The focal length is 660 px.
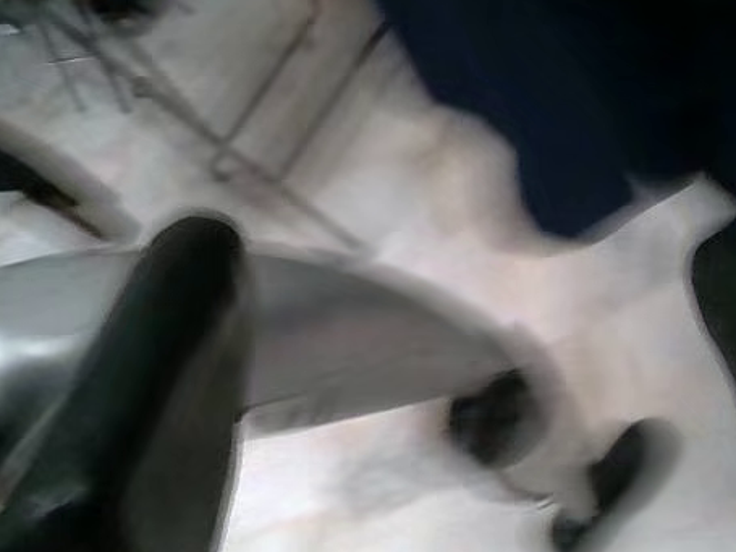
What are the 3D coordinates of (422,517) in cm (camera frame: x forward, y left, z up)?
(84.1, -7.2, -31.7)

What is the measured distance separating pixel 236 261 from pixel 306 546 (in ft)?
3.041

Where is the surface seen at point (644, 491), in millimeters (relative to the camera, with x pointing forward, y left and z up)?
(678, -299, -233)

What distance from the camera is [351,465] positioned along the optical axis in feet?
3.088

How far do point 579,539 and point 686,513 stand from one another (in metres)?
0.120

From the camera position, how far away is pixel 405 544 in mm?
839

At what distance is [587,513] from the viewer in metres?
0.706

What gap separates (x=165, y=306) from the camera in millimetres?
76

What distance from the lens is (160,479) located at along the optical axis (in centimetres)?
6.9

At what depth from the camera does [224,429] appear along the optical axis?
8.4cm

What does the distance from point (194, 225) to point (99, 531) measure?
1.79 inches

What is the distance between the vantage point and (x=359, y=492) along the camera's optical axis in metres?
0.913

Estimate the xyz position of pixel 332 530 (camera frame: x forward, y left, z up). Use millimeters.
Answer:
(915, 50, -360)

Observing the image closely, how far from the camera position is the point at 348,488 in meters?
0.928

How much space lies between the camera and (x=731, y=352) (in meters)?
0.090
